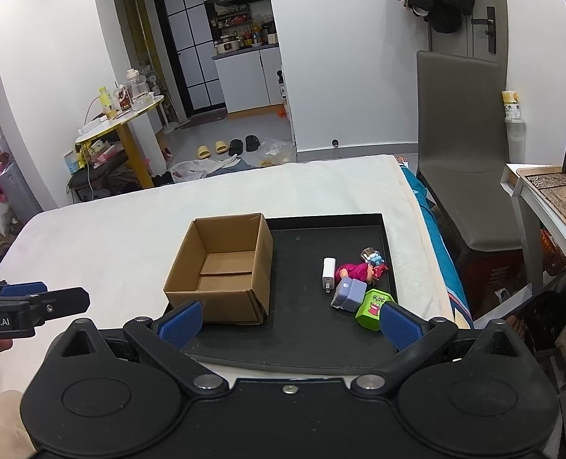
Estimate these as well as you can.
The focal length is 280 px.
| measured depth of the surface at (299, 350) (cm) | 39.0 |
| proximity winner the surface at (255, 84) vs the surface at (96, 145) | surface at (96, 145) |
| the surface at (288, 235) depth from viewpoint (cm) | 59.6 |
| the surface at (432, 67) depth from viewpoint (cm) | 64.8 |
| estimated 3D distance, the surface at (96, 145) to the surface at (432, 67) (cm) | 185.2 |
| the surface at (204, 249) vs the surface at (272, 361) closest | surface at (272, 361) |
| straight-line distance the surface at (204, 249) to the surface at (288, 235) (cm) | 18.2 |
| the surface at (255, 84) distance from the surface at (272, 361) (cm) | 263.8 |
